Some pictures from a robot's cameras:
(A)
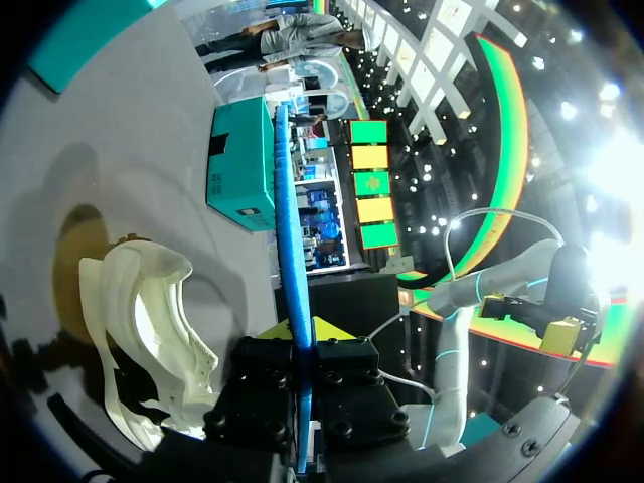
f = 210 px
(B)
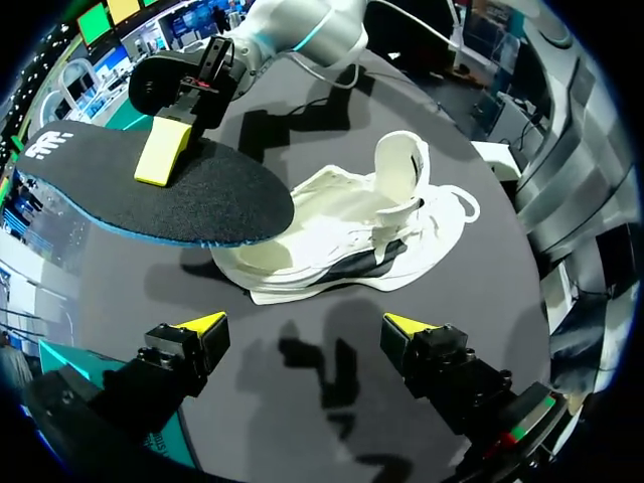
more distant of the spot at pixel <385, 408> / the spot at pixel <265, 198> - The spot at pixel <385, 408>
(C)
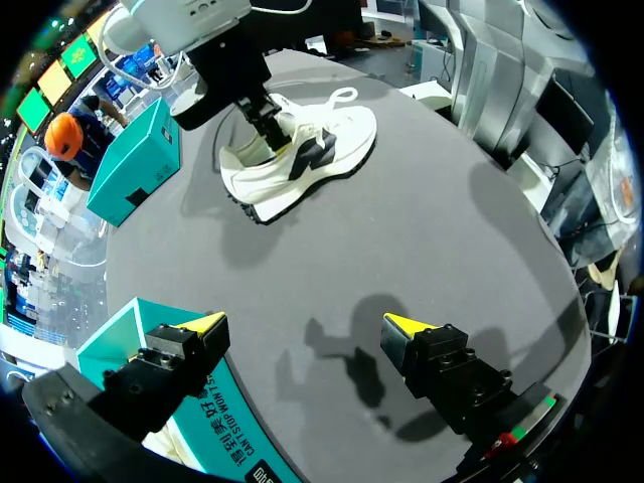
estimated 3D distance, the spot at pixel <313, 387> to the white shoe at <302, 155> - 1.0 ft
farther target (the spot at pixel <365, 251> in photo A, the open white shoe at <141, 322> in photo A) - The spot at pixel <365, 251> in photo A
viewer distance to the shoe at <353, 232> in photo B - 0.5 ft
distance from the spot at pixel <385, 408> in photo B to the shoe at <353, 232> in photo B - 0.7 ft
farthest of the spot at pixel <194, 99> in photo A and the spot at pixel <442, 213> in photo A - The spot at pixel <442, 213> in photo A
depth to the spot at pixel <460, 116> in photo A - 11.2 ft
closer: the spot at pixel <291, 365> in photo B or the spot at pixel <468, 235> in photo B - The spot at pixel <291, 365> in photo B
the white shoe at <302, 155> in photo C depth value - 0.9 ft
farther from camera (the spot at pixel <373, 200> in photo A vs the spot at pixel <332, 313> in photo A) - The spot at pixel <373, 200> in photo A
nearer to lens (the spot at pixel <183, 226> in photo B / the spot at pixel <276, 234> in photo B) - The spot at pixel <183, 226> in photo B
